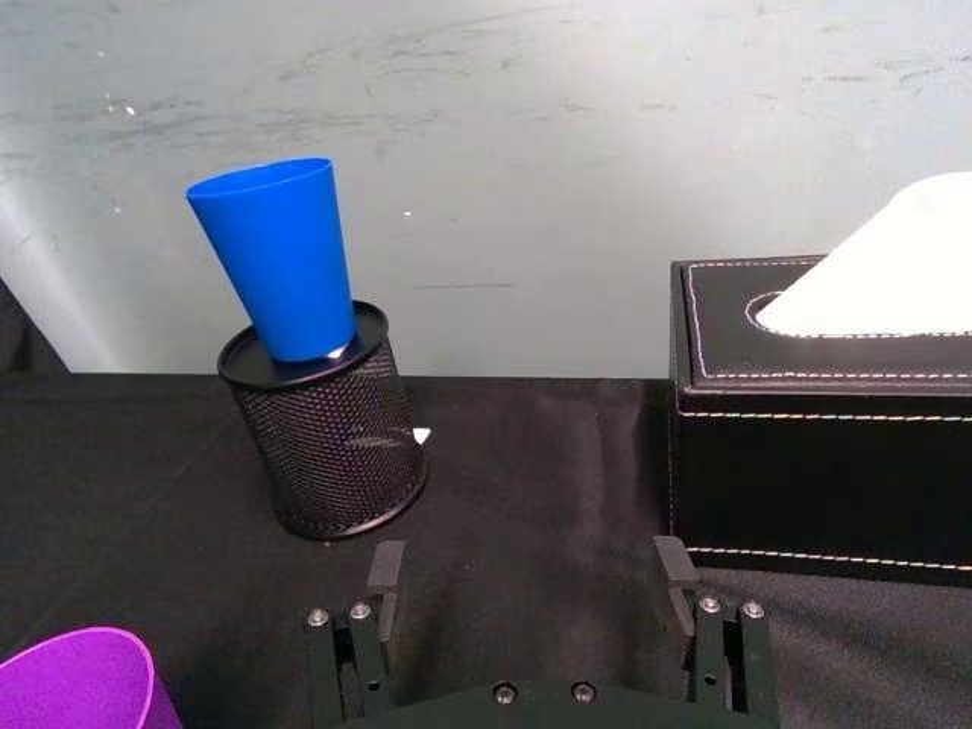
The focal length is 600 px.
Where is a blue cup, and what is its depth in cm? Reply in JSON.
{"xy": [271, 224], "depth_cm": 23.9}
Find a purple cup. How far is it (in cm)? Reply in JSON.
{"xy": [85, 679], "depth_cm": 18.1}
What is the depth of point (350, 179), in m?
0.665
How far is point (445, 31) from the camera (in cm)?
55.7
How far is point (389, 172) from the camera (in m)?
0.647
